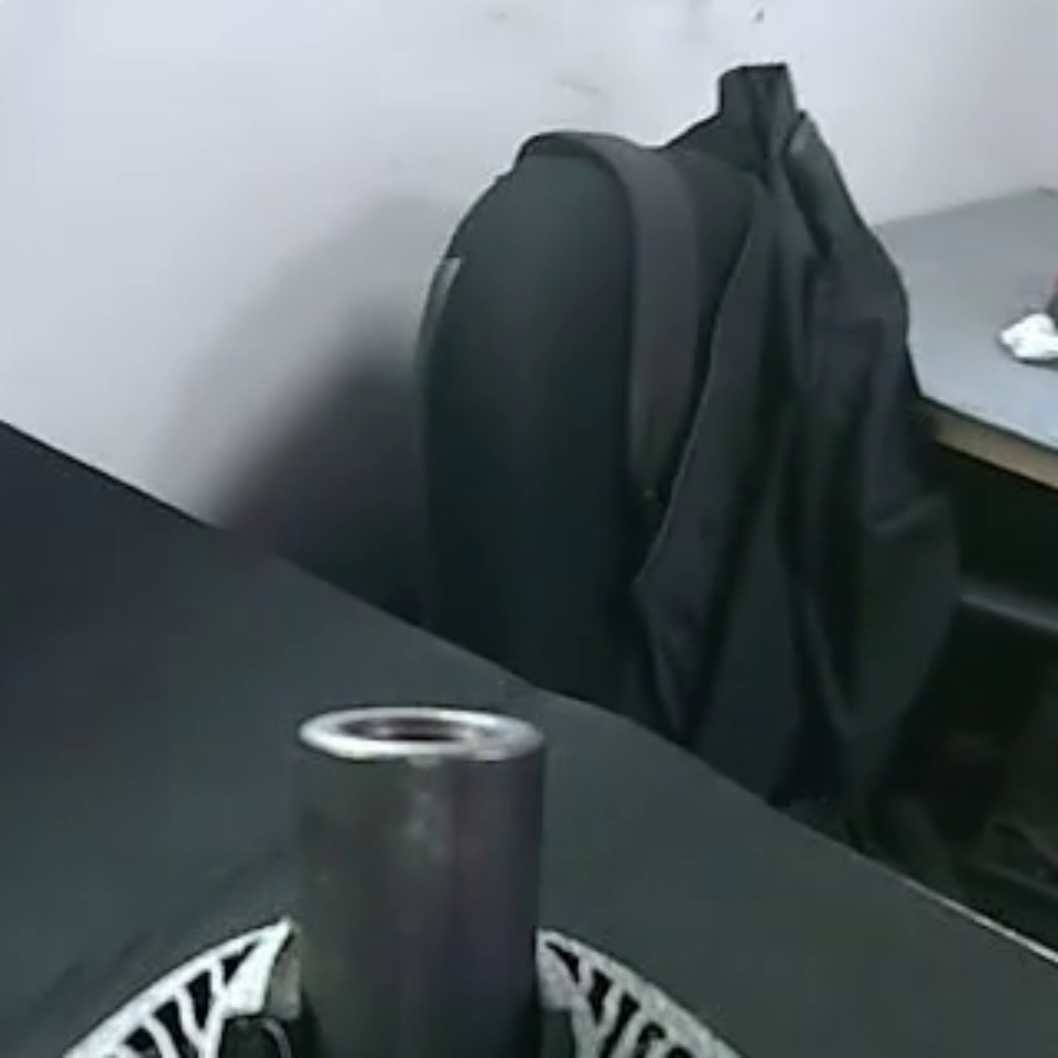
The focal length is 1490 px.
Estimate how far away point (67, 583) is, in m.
0.550
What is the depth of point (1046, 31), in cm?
183.9
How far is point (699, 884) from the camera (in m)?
0.474
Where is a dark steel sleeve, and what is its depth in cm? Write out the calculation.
Location: (414, 798)
Opposite edges: (298, 953), (532, 958)
Span in the image = √((532 − 298)² + (958 − 953)²) = 234 px
Real span ≈ 1.9 cm
Distance from the camera = focal length × real span / span in the image = 1490 × 1.9 / 234 = 12.1 cm
